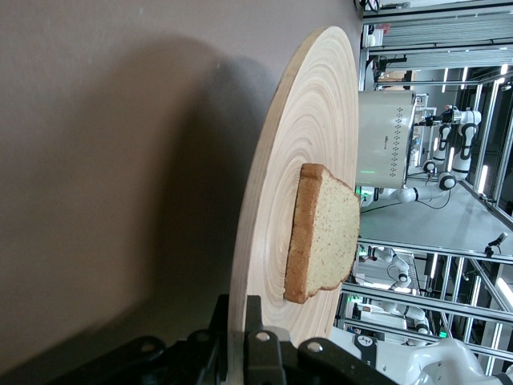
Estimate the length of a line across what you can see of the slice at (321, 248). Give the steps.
Physical span ≈ 9.2 cm
Opposite edges: (315, 293), (333, 175)
Apparent span = √((333 - 315)² + (293 - 175)²) = 119 px
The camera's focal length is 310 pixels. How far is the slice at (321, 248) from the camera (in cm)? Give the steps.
Distance = focal length · physical span / apparent span = 310 · 9.2 / 119 = 24.0 cm
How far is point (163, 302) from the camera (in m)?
0.170
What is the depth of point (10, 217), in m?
0.094
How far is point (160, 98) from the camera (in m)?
0.154
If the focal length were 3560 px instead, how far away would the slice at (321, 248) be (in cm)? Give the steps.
Distance = focal length · physical span / apparent span = 3560 · 9.2 / 119 = 275.2 cm
